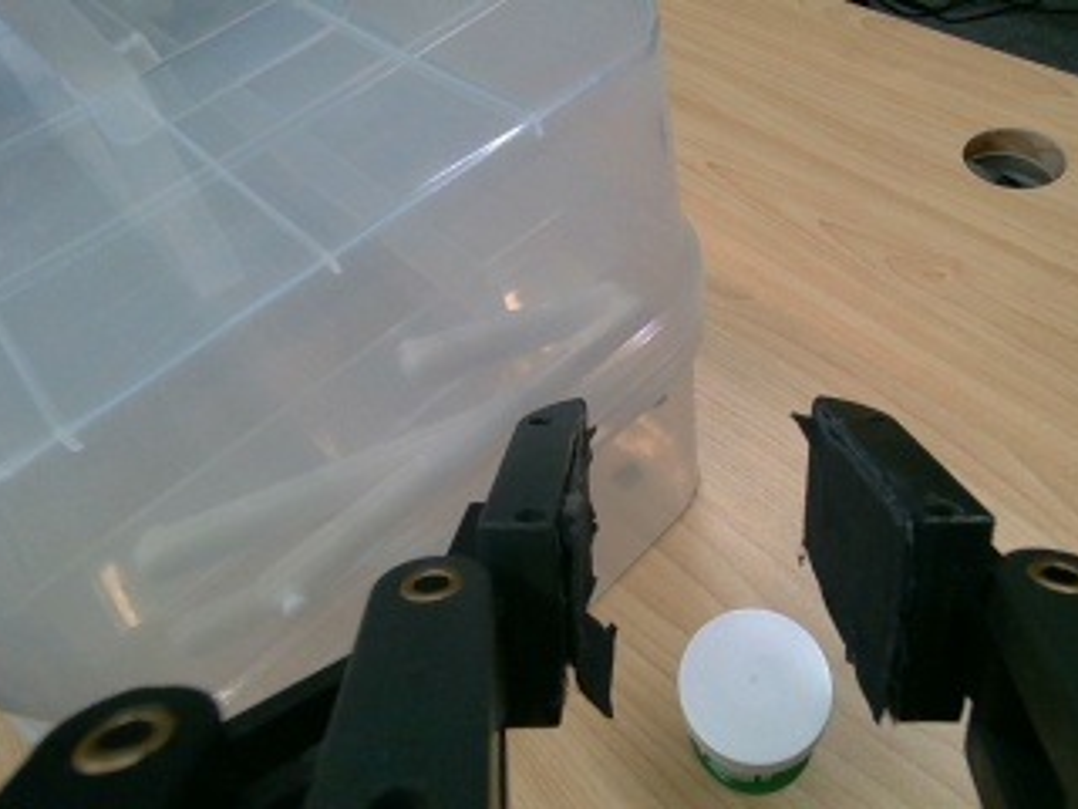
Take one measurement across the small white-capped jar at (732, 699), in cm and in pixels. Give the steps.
Physical span: about 4.0 cm
Opposite edges: (678, 699), (833, 699)
Apparent span = 833 - 678 = 155 px
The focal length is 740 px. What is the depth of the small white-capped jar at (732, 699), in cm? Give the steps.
Distance from the camera = focal length * physical span / apparent span = 740 * 4.0 / 155 = 19.1 cm
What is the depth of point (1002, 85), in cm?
41.1
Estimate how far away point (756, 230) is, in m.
0.364
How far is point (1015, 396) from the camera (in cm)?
29.3
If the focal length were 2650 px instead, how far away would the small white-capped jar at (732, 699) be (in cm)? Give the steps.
Distance from the camera = focal length * physical span / apparent span = 2650 * 4.0 / 155 = 68.4 cm
